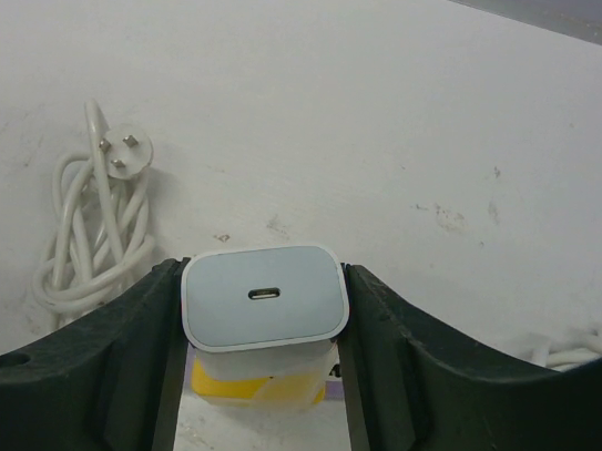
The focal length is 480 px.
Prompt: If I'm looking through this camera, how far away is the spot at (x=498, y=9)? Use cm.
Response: Looking through the camera, the spot at (x=498, y=9) is about 44.3 centimeters away.

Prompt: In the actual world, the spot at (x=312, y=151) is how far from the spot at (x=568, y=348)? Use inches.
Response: As the crow flies, the spot at (x=312, y=151) to the spot at (x=568, y=348) is 8.4 inches.

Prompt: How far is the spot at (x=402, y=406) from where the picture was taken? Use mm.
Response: In camera coordinates, the spot at (x=402, y=406) has a depth of 87 millimeters.

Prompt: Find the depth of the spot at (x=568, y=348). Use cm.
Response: From the viewpoint of this photo, the spot at (x=568, y=348) is 30.8 centimeters away.

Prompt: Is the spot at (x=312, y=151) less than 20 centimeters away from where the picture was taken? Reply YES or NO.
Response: NO

